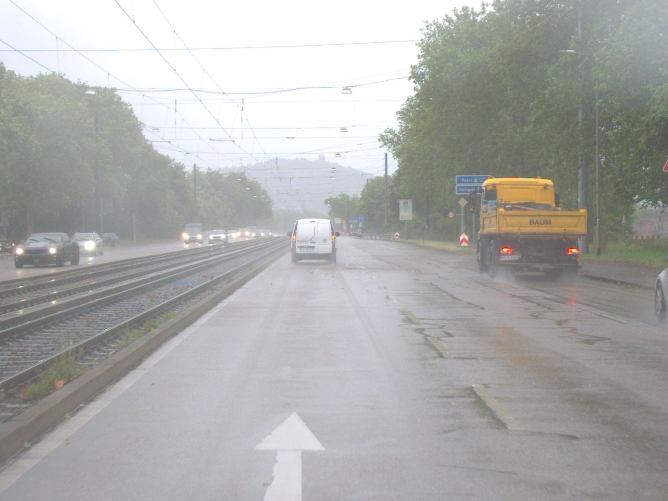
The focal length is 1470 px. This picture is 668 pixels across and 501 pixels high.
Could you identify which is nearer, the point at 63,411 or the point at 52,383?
the point at 63,411

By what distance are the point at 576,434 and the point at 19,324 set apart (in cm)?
1470

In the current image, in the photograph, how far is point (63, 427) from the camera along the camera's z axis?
429 inches

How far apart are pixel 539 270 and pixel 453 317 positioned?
17375mm

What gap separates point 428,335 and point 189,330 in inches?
128

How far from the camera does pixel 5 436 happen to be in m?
9.53

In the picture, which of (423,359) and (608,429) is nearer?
(608,429)

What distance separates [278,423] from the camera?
36.9 feet

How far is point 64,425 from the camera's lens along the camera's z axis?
11.1 metres

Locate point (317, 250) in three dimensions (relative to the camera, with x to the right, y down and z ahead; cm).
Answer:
(-65, 2, 5606)

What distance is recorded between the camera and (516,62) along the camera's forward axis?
7662cm

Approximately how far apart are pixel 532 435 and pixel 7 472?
12.7 ft

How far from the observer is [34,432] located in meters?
10.2

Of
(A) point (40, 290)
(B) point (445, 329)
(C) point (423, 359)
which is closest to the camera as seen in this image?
(C) point (423, 359)

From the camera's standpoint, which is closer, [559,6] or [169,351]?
[169,351]

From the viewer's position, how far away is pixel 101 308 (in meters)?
27.9

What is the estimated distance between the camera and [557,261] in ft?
134

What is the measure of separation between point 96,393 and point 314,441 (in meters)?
2.90

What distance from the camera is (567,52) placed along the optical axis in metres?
76.9

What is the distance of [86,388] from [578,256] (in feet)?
98.5

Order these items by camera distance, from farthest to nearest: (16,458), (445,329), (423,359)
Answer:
(445,329) > (423,359) > (16,458)

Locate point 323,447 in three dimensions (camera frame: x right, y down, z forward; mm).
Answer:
(-69, 1345, 10085)

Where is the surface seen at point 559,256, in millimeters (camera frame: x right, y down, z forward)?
(6382, 173, 41652)
